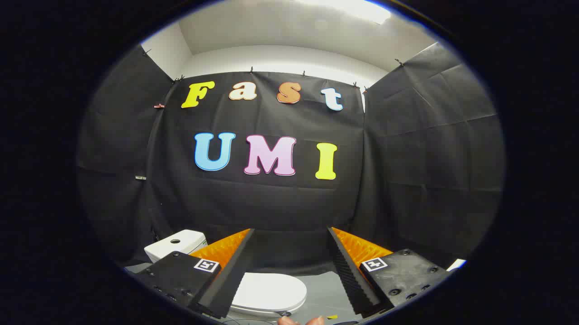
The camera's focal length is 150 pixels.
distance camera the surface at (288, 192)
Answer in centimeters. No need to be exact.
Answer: approx. 100 centimeters
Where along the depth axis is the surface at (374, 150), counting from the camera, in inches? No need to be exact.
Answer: approx. 40 inches
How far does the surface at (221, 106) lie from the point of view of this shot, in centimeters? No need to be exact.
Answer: approx. 96 centimeters
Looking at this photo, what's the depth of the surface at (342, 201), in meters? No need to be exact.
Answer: approx. 1.07 meters
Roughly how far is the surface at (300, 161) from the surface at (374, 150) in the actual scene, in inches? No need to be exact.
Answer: approx. 24 inches
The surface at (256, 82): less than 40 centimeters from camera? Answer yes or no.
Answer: no
